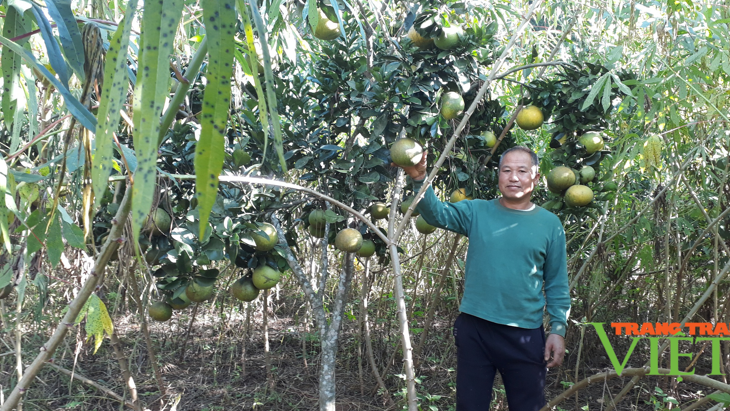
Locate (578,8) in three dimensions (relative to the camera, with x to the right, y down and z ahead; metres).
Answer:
(0.97, -0.89, 2.25)

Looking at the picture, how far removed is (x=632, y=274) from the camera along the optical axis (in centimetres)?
282

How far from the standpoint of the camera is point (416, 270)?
3074 mm

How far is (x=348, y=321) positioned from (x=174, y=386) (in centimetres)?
126

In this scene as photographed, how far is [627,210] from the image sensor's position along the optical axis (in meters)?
2.54

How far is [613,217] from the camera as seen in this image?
2.24 m

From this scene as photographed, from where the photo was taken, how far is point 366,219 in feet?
4.23

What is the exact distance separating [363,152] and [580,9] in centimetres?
111

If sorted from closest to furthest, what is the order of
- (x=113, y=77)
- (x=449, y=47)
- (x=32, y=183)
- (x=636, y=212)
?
(x=113, y=77), (x=32, y=183), (x=449, y=47), (x=636, y=212)

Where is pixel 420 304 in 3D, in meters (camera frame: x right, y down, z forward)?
(0.41, 0.73, 3.67)

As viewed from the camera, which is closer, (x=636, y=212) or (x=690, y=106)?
(x=690, y=106)

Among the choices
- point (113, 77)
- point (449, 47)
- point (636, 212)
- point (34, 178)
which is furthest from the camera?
point (636, 212)

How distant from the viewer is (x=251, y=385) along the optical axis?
2739 millimetres

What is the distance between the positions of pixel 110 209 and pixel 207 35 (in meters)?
1.40

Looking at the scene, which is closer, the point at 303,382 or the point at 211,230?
the point at 211,230

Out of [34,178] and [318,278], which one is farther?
[318,278]

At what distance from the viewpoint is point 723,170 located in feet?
7.02

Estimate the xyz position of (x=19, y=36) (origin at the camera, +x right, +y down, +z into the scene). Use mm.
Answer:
(-528, -259, 763)

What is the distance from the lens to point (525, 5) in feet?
8.22

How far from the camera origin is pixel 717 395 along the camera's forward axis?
1037mm

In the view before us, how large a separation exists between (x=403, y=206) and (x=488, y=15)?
4.30 ft

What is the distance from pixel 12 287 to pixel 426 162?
1677mm

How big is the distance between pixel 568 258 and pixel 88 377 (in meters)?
2.74
